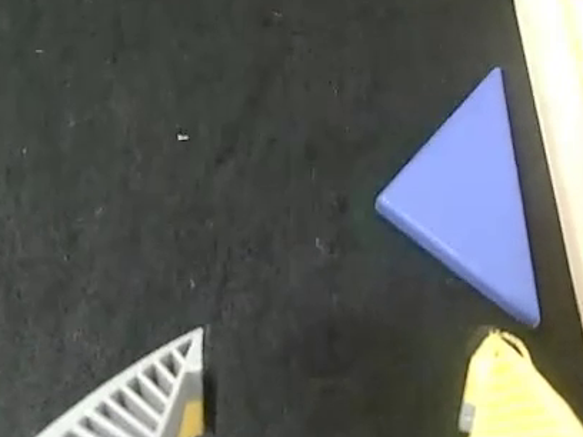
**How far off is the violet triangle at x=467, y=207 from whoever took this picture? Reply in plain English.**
Estimated at 6.3 inches.

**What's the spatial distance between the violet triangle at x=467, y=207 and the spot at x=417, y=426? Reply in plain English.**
~2.1 inches

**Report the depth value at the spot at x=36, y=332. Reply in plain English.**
Close to 6.4 inches.

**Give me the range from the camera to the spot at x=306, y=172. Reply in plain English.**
About 6.8 inches from the camera.

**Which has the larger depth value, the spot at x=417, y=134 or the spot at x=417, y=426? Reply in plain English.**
Probably the spot at x=417, y=134.

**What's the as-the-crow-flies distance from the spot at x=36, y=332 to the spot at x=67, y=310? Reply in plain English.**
About 0.4 inches apart.

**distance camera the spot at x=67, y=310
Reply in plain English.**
The spot at x=67, y=310 sits about 6.5 inches away.

